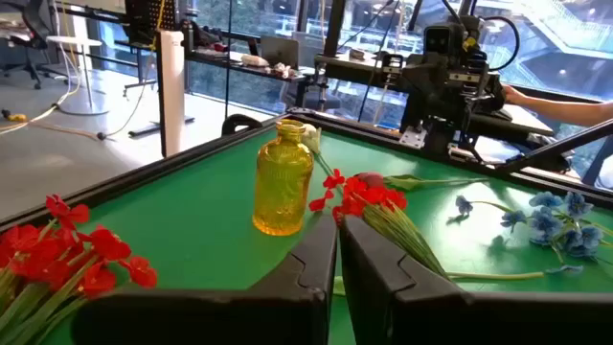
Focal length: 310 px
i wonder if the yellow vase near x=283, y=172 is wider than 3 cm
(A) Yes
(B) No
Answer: (A)
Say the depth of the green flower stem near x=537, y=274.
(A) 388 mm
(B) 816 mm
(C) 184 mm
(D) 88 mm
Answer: (A)
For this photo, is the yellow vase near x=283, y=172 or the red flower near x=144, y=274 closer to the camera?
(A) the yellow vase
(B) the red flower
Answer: (B)
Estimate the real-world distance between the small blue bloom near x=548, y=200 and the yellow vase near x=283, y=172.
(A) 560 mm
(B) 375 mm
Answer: (B)
